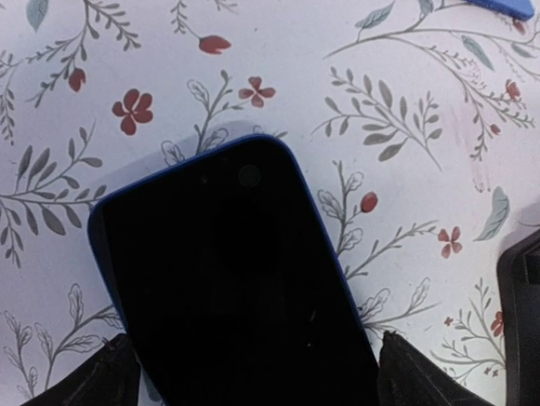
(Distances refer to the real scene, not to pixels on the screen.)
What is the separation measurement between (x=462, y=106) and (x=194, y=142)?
112 mm

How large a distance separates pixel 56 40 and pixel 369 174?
142 mm

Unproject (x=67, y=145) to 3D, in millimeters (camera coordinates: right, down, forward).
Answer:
(-76, -21, 101)

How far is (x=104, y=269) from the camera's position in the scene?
9.5 cm

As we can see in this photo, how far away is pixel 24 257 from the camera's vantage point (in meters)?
0.095

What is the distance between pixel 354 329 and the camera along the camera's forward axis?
100 millimetres

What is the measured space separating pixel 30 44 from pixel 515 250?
0.760 ft

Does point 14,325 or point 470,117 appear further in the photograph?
point 470,117

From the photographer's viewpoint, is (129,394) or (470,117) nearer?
(129,394)

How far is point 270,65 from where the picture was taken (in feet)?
0.361

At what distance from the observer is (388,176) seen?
110 mm

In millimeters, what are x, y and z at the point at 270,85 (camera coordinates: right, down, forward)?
(0, -42, 109)

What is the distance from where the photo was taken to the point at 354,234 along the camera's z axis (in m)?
0.107

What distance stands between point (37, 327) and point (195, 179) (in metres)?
0.087

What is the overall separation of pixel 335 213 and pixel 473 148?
0.069m

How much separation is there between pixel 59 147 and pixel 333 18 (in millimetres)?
121

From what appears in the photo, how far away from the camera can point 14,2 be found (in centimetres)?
10.4

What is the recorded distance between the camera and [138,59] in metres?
0.106

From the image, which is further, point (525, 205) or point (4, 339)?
point (525, 205)

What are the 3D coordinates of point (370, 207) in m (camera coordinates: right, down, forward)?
(0.035, 0.002, 0.108)

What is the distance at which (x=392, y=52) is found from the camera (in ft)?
0.377
